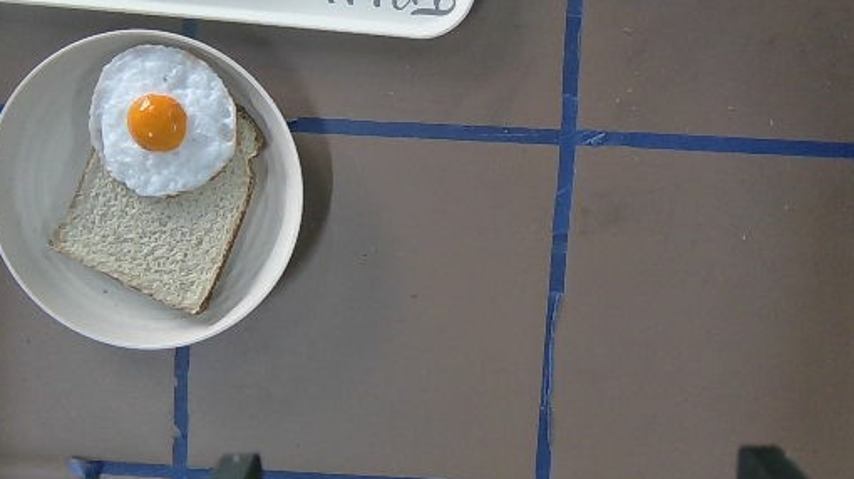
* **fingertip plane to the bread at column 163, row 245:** 13.0 in.
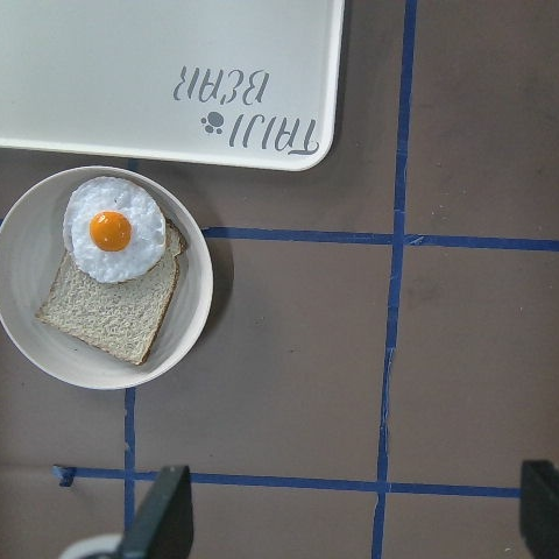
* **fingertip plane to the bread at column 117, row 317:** 12.9 in.
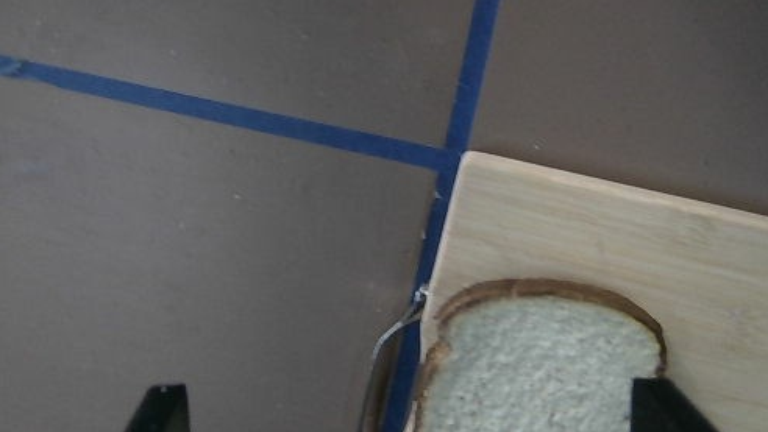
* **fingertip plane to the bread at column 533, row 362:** 5.6 in.
